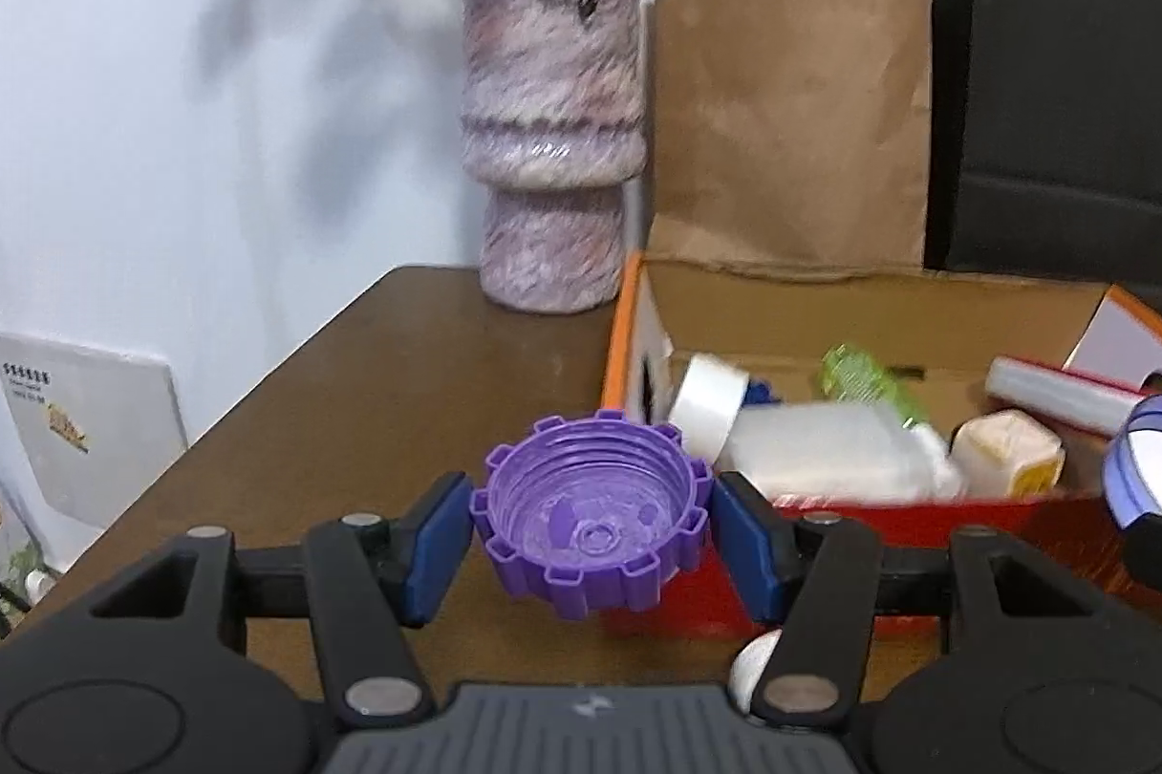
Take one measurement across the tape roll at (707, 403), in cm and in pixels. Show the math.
Physical span ≈ 2.6 cm
Opposite edges: (677, 395), (734, 421)
Span in pixels = sqrt((734 - 677)^2 + (421 - 395)^2) = 63 px
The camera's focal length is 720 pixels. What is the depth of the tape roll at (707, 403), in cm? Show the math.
Distance = focal length * physical span / span in pixels = 720 * 2.6 / 63 = 29.7 cm
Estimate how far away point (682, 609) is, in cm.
22.5
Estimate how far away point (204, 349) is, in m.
0.724
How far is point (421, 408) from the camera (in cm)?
38.5
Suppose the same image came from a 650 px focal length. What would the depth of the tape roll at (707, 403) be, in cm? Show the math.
Distance = focal length * physical span / span in pixels = 650 * 2.6 / 63 = 26.8 cm
